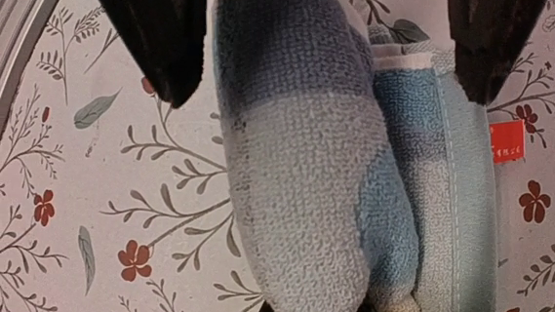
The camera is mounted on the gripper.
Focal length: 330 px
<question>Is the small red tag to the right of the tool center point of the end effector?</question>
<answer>yes</answer>
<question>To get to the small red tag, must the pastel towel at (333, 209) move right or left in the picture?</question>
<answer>right</answer>
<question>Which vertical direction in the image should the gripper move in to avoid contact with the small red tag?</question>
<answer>down</answer>
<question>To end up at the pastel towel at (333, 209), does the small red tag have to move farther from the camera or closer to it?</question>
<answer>closer</answer>
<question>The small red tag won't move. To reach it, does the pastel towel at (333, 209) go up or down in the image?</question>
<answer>up</answer>
